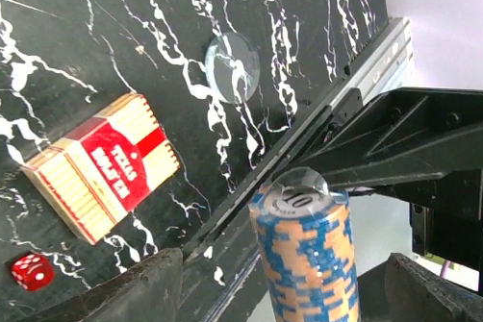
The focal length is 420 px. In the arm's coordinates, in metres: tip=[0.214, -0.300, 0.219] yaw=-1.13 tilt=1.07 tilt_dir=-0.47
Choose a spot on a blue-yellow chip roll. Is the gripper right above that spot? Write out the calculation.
Blue-yellow chip roll: at (299, 217)
Spot straight below the gripper: (32, 181)
Error right in the picture ~ 0.011 m
Error up in the picture ~ 0.012 m (measured in the arm's xy plane; from this camera angle, the point appears below the landing spot)
Picture right, in the arm's axes = (cos(yaw), sin(yaw)) = (cos(-1.13), sin(-1.13)) = (0.427, -0.904)
Picture up, in the arm's axes = (-sin(yaw), cos(yaw)) = (0.904, 0.427)
Move = error right * picture right + error up * picture up = 0.011 * (0.427, -0.904) + 0.012 * (0.904, 0.427) = (0.016, -0.005) m
Goal = tip + move = (0.214, -0.300) + (0.016, -0.005) = (0.230, -0.305) m
Length of the move = sqrt(0.016**2 + (-0.005)**2) = 0.017 m
Lined up (within 0.02 m)? 0.017 < 0.02, so yes
